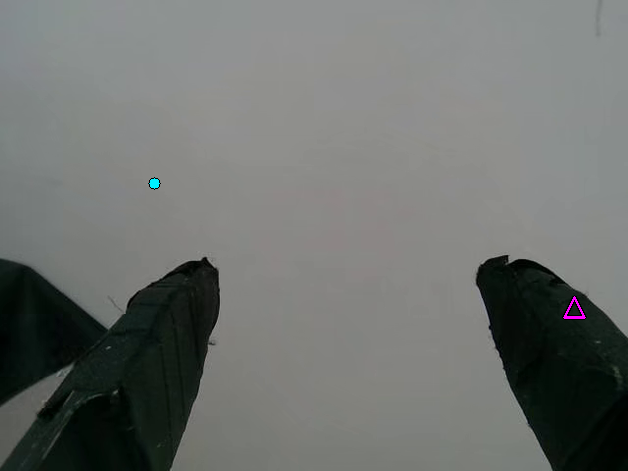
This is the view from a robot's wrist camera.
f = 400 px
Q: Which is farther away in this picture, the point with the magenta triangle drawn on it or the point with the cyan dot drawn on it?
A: point with the cyan dot drawn on it
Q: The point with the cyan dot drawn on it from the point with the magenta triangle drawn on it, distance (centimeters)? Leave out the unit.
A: 35.1
